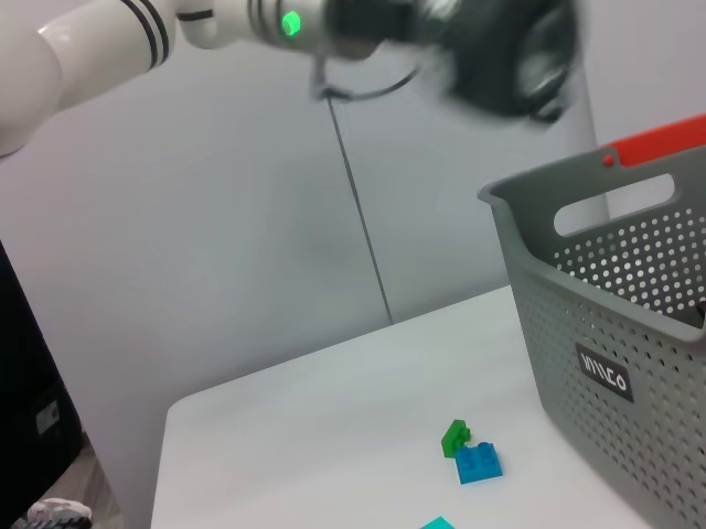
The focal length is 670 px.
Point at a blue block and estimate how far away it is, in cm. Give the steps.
Position in the image: (477, 463)
Endpoints: (456, 466), (496, 458)
Size in pixels = sqrt((496 - 456)^2 + (466 - 458)^2) = 41 px
Actual size: about 3.0 cm
Depth = focal length * actual size / size in pixels = 670 * 3.0 / 41 = 49.0 cm
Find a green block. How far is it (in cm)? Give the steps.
Position in the image: (457, 435)
Endpoints: (443, 450), (466, 425)
Size in pixels = sqrt((466 - 443)^2 + (450 - 425)^2) = 34 px
Actual size: about 2.9 cm
Depth = focal length * actual size / size in pixels = 670 * 2.9 / 34 = 57.1 cm
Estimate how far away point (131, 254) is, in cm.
77.6
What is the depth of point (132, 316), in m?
0.793
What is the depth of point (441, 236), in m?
0.853
